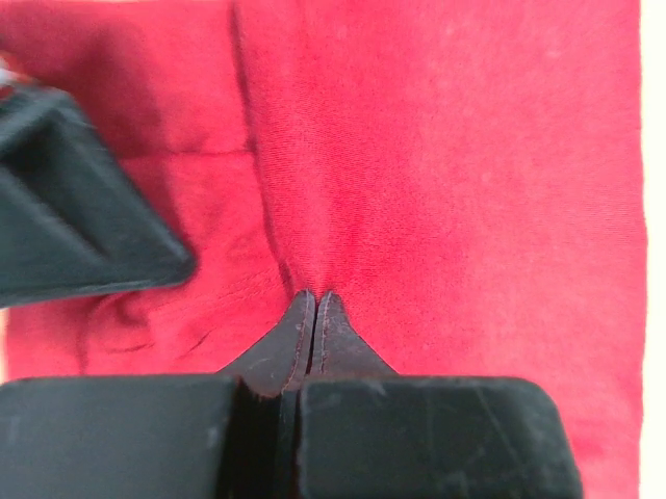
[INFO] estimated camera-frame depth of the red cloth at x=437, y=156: 165 mm.
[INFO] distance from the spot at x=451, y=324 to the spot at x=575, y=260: 60 mm.
